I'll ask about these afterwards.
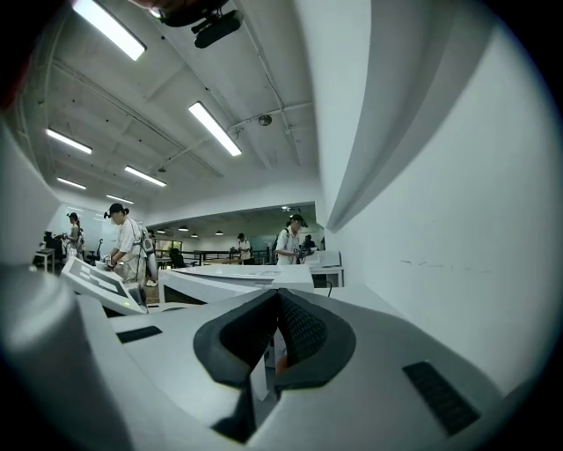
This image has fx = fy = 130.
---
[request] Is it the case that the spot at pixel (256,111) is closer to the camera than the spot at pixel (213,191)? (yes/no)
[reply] yes
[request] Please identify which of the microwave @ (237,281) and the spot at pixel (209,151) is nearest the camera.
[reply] microwave @ (237,281)
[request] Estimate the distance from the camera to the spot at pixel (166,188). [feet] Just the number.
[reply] 14.7
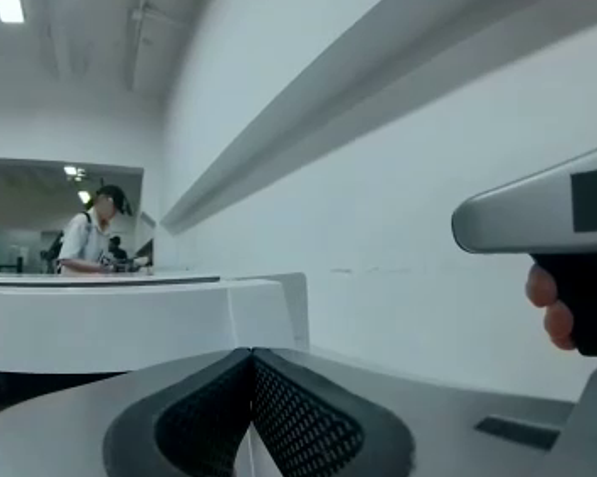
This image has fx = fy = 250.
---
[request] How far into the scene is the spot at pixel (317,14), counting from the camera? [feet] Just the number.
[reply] 1.7
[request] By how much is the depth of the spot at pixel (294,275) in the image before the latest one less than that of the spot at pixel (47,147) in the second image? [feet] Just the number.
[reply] 4.6
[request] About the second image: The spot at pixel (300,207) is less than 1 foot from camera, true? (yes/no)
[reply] no
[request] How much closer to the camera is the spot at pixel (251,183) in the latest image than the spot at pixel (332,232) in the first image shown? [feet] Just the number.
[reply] 5.0
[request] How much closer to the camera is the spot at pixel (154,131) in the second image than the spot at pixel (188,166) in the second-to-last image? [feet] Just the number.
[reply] 2.8
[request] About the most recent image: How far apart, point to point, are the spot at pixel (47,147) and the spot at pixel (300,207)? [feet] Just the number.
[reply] 9.0
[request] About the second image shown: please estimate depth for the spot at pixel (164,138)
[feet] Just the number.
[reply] 7.5
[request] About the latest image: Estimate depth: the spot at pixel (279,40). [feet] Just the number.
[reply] 2.1
